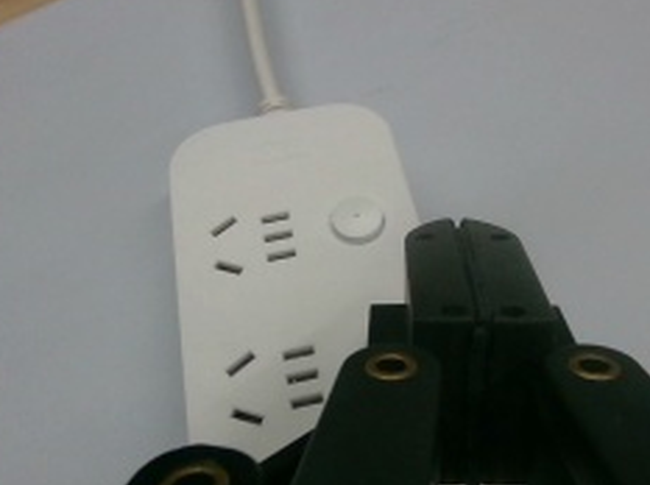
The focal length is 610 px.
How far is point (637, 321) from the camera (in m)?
0.19
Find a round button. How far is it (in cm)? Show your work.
Pixel: (355, 218)
Endpoints: (330, 221), (383, 221)
Size in the image = 383 − 330 = 53 px
Physical size ≈ 1.4 cm
Distance from the camera = focal length × physical size ÷ size in the image = 610 × 1.4 ÷ 53 = 16.1 cm
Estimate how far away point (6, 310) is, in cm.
18.8
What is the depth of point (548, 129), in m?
0.23
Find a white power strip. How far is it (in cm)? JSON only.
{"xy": [294, 210], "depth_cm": 16.9}
